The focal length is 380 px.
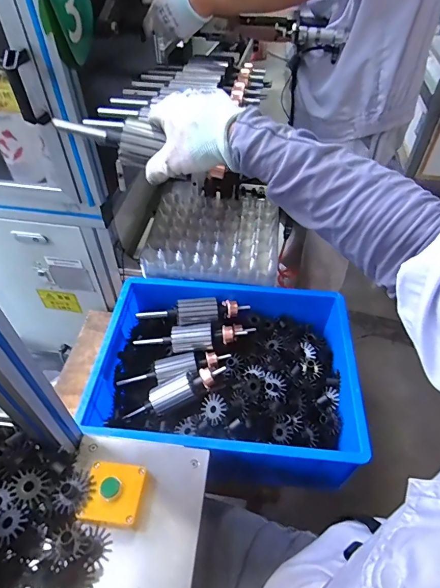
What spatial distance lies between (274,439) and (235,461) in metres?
0.084

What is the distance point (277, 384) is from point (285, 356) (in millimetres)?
91

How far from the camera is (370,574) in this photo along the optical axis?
0.241m

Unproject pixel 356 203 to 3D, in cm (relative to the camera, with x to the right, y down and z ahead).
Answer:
(12.5, -8.3, 34.3)

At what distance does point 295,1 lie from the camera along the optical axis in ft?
1.896

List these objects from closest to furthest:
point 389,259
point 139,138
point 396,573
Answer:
point 396,573 < point 389,259 < point 139,138

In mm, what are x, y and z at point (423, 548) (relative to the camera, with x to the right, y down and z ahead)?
(118, 147, 222)

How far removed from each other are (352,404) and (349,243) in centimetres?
39.4

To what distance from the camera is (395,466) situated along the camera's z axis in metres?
1.352

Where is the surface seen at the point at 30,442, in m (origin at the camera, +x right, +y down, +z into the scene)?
(-0.264, 0.206, 0.530)

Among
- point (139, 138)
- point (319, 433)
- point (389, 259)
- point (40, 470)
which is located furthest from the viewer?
point (319, 433)

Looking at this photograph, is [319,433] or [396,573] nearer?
[396,573]

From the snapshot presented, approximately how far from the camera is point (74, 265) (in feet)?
2.919

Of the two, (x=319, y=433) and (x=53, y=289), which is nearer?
(x=319, y=433)

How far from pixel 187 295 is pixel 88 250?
0.799ft

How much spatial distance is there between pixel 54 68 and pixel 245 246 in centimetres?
48.7

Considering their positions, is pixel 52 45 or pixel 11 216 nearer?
pixel 52 45

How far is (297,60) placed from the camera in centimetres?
78.6

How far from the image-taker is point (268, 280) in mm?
814

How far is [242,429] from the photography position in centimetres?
67.0

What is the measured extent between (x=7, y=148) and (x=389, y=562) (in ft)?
2.750

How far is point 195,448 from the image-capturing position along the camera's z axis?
1.931 feet

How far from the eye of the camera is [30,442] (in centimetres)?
53.0
